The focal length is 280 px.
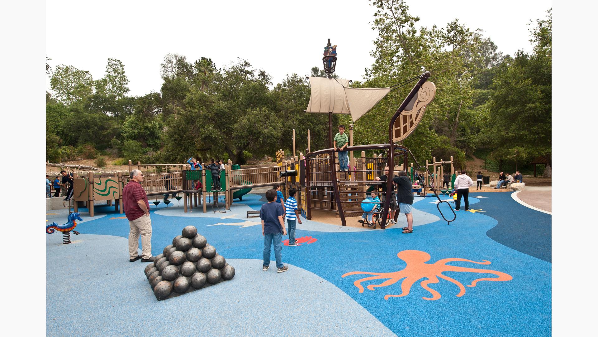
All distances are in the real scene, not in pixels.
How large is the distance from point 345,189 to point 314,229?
13.1ft

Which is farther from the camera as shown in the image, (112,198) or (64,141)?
(64,141)

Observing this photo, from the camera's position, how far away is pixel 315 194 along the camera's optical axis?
42.3 feet

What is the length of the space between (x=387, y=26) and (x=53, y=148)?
38106 millimetres

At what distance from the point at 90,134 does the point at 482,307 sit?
47.4 m

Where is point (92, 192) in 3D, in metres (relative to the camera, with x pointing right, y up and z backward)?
(-9.50, -1.08, -12.98)

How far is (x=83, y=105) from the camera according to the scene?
44.8 metres

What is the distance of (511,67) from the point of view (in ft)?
85.0

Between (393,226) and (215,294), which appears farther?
(393,226)

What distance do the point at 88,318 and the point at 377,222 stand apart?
749 centimetres

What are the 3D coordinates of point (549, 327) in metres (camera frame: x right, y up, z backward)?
(2.79, -1.77, -3.14)

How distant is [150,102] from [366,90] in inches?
1192

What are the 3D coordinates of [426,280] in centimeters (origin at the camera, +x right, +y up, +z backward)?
(203, -179, -448)

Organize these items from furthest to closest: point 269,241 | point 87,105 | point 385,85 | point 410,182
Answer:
point 87,105 → point 385,85 → point 410,182 → point 269,241

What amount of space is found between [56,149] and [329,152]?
122 ft

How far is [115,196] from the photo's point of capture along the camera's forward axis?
13508mm

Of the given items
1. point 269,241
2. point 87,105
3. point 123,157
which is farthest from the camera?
point 87,105

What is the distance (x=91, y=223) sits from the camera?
435 inches

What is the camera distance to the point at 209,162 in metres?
33.8

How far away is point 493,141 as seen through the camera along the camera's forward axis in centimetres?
2981

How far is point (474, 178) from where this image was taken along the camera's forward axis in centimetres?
3222

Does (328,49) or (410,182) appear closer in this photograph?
(410,182)

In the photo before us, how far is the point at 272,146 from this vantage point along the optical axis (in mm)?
27172
